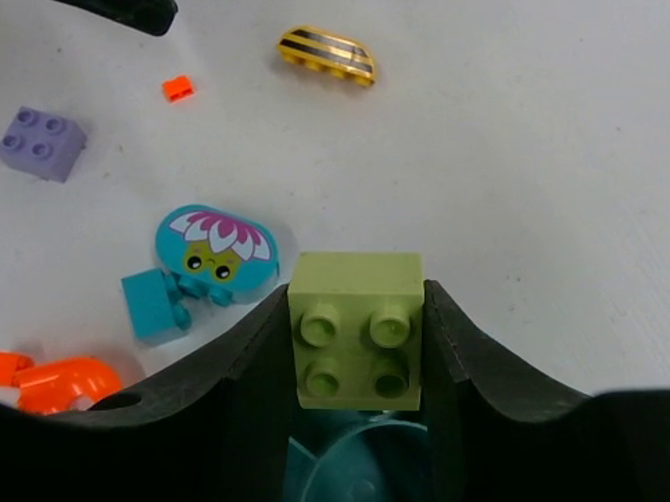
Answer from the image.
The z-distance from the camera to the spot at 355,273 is 137 millimetres.
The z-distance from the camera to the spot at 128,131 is 336 millimetres.
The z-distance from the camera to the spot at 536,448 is 45 millimetres.
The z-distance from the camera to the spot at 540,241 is 333 millimetres.
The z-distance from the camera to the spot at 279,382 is 115 millimetres.
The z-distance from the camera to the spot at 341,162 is 339 millimetres.
